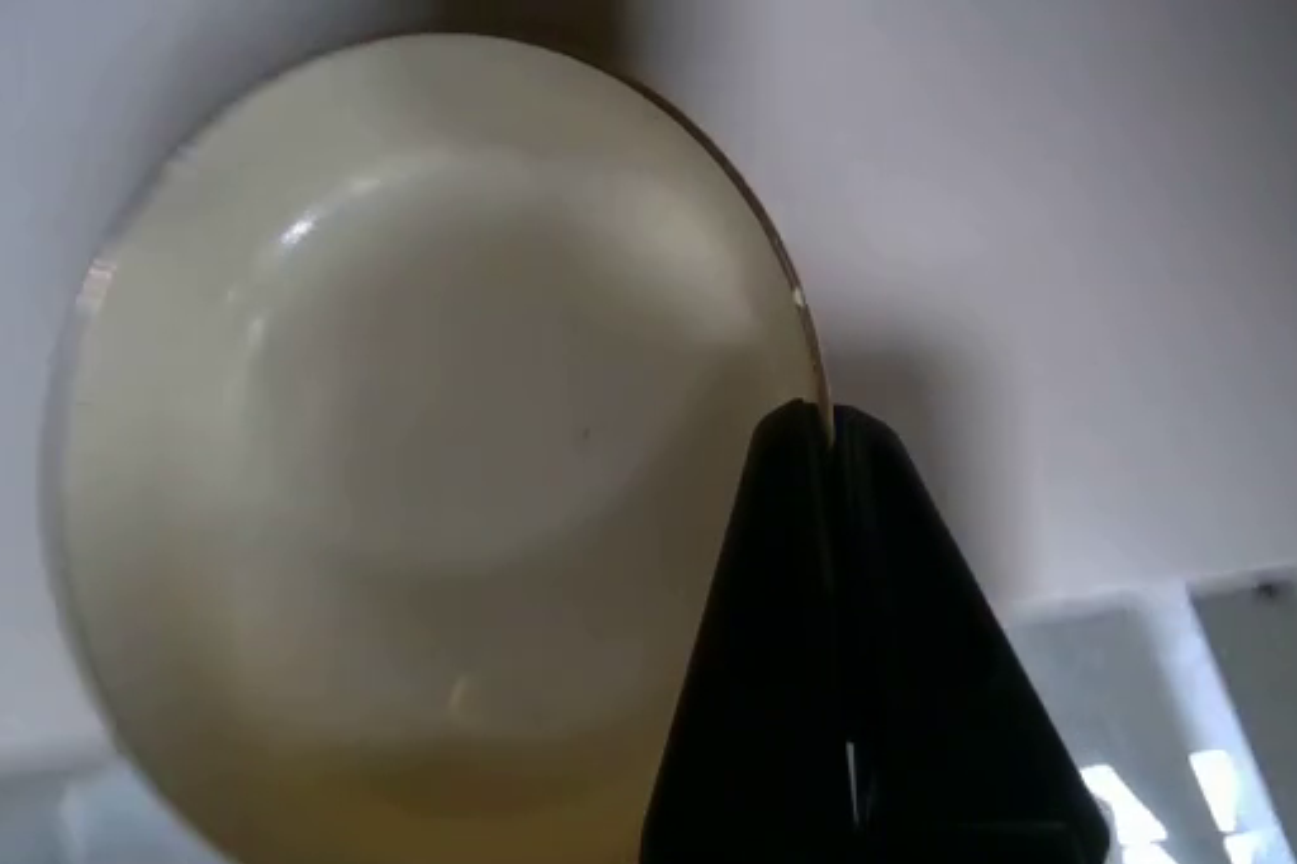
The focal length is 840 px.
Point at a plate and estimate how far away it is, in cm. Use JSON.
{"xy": [442, 340], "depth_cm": 17.4}
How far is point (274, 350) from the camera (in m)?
0.175
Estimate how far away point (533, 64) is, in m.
0.148
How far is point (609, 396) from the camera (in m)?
0.172
